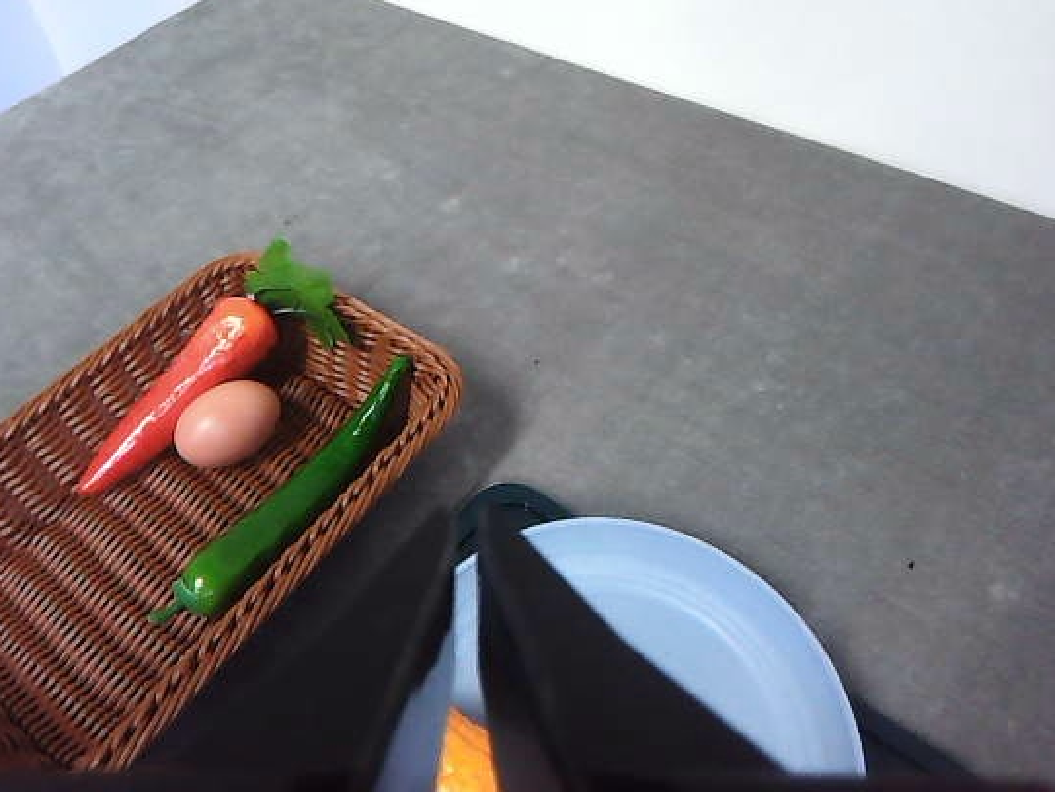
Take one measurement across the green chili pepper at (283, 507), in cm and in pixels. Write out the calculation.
True size ≈ 14.5 cm
Edges: (184, 607), (392, 399)
Size in the image = √((392 − 184)² + (607 − 399)²) = 294 px
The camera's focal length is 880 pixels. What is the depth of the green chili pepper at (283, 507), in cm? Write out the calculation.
Depth = focal length × true size ÷ size in the image = 880 × 14.5 ÷ 294 = 43.4 cm
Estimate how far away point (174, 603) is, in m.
0.429
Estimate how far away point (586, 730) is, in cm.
6.9
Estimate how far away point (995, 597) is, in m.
0.423
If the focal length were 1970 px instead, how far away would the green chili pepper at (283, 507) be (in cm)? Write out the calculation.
Depth = focal length × true size ÷ size in the image = 1970 × 14.5 ÷ 294 = 97.2 cm
